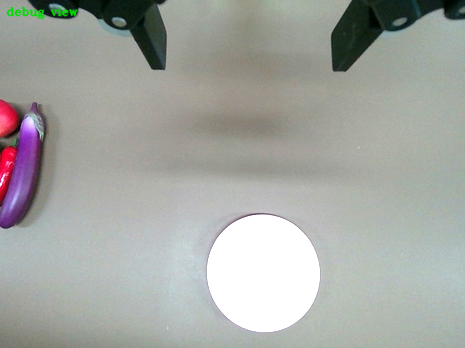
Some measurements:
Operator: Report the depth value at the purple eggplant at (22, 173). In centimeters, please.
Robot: The purple eggplant at (22, 173) lies at roughly 52.2 cm from the camera.
